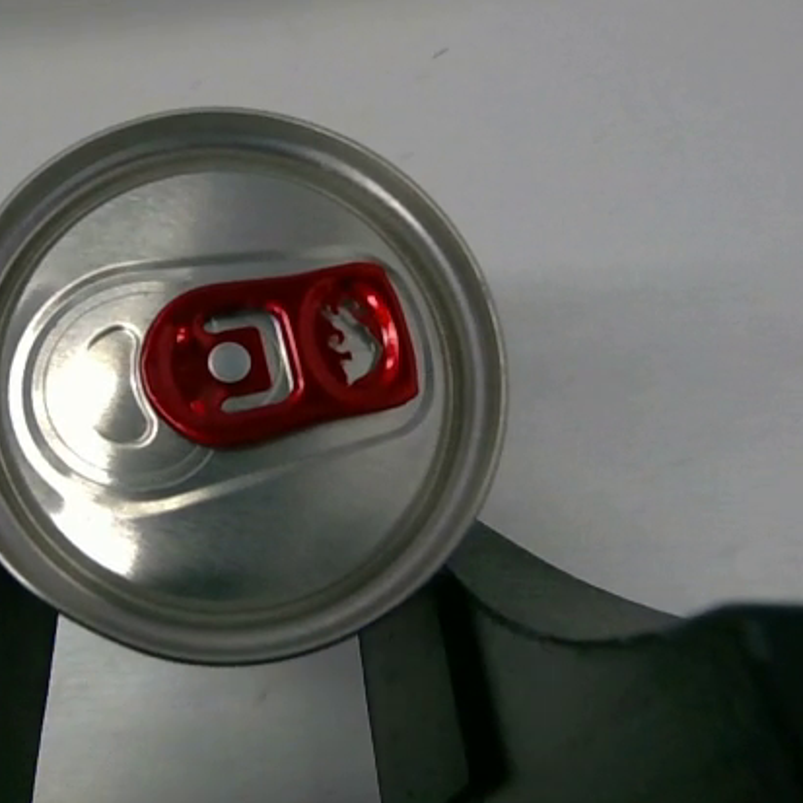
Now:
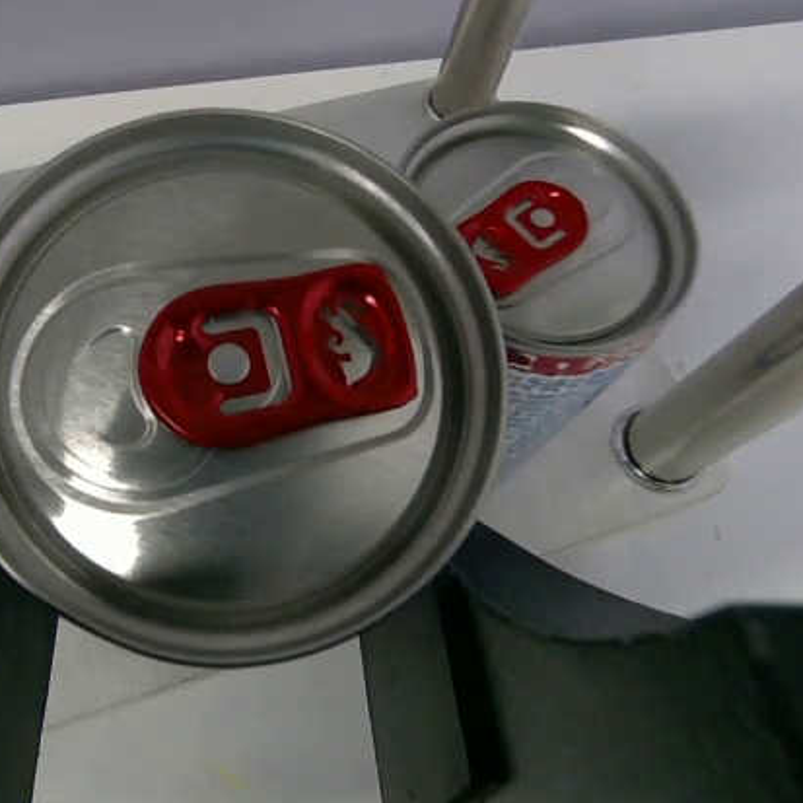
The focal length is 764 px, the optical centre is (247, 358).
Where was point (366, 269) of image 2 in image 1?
moved
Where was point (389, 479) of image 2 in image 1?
moved
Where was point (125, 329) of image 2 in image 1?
moved
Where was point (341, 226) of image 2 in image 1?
moved
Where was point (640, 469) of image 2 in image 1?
out of view
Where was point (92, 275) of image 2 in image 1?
moved
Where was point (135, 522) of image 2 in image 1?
moved
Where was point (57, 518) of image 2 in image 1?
moved
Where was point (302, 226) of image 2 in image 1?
moved
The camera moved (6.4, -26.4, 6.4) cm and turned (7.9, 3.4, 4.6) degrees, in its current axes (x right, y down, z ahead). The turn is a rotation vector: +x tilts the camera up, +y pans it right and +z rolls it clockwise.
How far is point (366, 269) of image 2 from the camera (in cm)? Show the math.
Match in image 1: it moved, so can't triangulate
Depth ≈ 7.4 cm
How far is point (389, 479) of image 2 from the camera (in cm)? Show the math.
Match in image 1: it moved, so can't triangulate
Depth ≈ 7.4 cm
